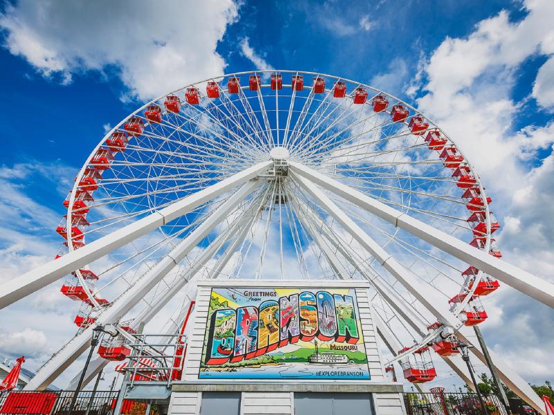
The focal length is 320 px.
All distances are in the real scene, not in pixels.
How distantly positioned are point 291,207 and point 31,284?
14254 millimetres

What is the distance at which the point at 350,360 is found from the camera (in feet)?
31.5

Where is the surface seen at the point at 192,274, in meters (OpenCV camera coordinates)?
(-4.83, 3.84, 17.94)

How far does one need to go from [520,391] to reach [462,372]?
276 centimetres

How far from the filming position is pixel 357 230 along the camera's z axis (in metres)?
15.1

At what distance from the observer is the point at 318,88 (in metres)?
22.1

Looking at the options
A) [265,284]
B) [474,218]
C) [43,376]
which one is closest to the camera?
[265,284]

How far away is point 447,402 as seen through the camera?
552 inches

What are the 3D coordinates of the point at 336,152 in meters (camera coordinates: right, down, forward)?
(3.78, -3.48, 19.91)

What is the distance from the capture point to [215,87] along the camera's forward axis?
21641mm

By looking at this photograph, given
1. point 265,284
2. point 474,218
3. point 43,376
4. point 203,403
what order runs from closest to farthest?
point 203,403
point 265,284
point 43,376
point 474,218

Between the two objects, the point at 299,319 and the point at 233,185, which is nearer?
the point at 299,319

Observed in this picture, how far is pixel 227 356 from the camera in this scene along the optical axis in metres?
9.56

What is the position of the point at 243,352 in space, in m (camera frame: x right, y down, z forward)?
(-1.03, 4.45, 9.67)

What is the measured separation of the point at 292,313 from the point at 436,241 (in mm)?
6002

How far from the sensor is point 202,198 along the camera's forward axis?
47.9 feet

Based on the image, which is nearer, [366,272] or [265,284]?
[265,284]

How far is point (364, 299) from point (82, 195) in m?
16.8

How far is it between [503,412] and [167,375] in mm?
14615

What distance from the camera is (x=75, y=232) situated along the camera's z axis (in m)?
17.5

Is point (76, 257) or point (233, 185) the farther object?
point (233, 185)

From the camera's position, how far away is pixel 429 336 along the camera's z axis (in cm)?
1484

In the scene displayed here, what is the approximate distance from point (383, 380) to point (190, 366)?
5776 mm
